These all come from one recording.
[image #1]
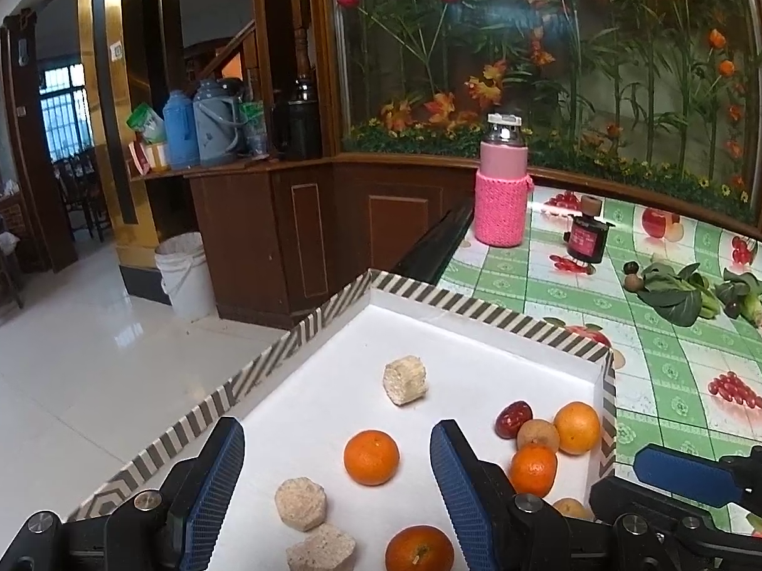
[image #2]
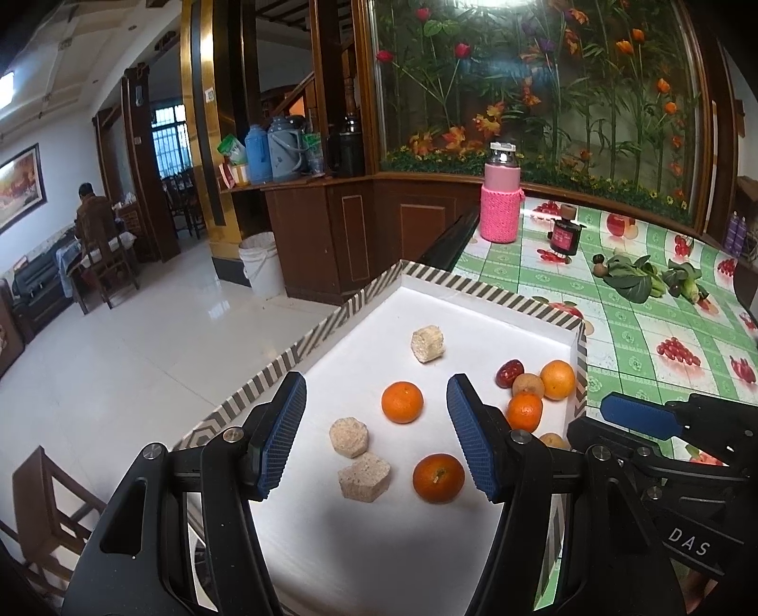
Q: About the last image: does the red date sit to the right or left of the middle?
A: right
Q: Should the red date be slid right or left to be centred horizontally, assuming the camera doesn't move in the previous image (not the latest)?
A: left
